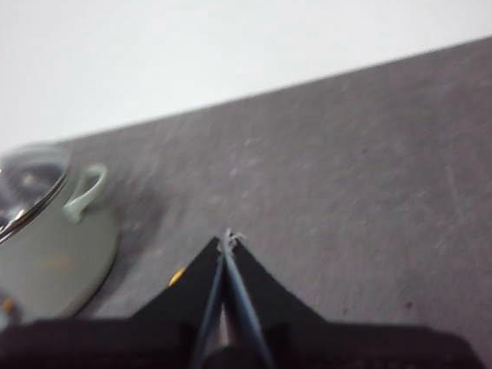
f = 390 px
Horizontally, the pot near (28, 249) is offset from the gripper to the left.
The fingertips would draw even with the pot after a forward move of 20.5 centimeters.
